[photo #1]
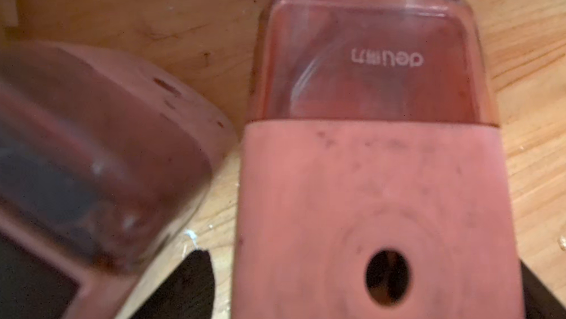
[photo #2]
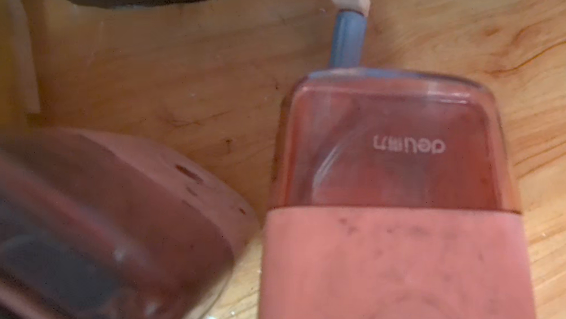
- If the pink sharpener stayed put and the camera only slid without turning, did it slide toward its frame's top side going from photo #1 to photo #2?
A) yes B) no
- A
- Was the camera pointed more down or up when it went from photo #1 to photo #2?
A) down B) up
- B
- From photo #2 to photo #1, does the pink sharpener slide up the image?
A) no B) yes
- B
